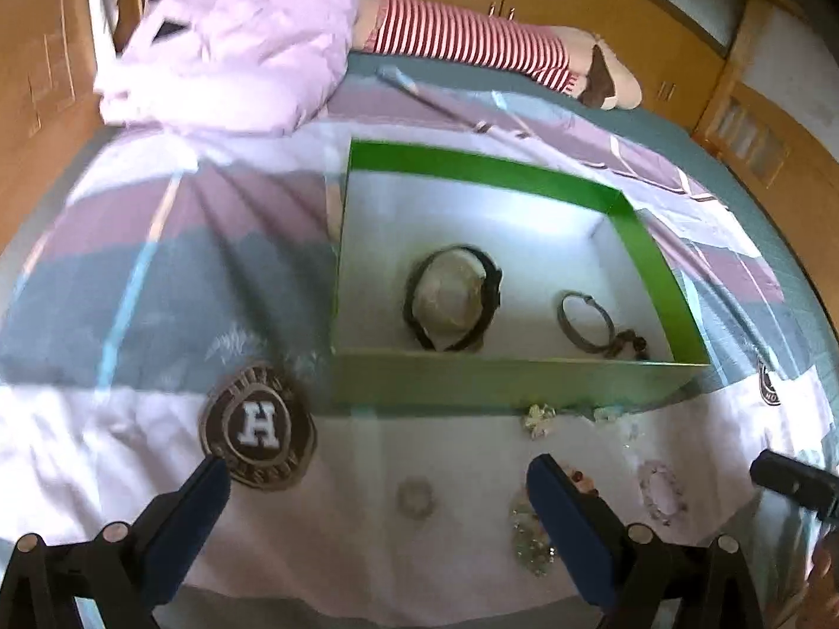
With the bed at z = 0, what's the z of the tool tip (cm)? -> To bring its tips level with the bed, the hand must descend 8.5cm.
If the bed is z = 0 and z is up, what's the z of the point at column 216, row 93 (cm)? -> Measured up from the bed, the point at column 216, row 93 is at 7.2cm.
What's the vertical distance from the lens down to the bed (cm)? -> The lens's height over the bed is 21.5cm.
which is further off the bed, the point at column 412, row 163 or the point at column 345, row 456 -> Of the point at column 412, row 163 and the point at column 345, row 456, the point at column 412, row 163 is higher.
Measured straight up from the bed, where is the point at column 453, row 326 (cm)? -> Measured up from the bed, the point at column 453, row 326 is at 2.2cm.
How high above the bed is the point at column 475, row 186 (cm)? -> Relative to the bed, the height of the point at column 475, row 186 is 3.7cm.
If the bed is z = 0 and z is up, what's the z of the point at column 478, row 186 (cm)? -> Measured up from the bed, the point at column 478, row 186 is at 3.8cm.
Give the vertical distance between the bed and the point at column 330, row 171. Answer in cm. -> Relative to the bed, the height of the point at column 330, row 171 is 0.0cm.
